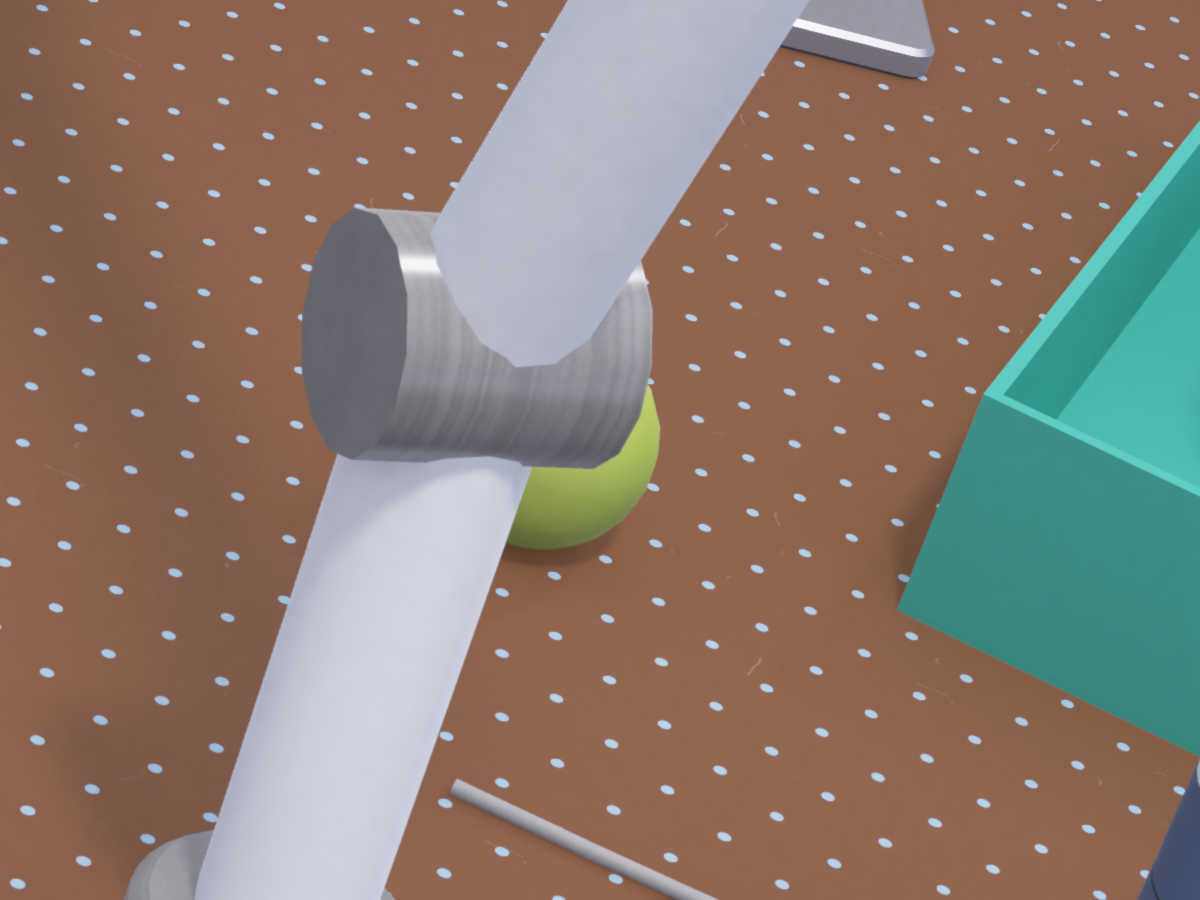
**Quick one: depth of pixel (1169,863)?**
1.22 metres.

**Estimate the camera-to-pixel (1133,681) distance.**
1.43 metres.

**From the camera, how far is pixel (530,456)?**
1.10 metres.

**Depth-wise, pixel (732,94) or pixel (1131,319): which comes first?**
Pixel (732,94).

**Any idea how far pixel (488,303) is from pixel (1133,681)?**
0.42 metres.

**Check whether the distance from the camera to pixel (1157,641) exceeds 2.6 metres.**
No.

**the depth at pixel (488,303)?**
1.06 metres.

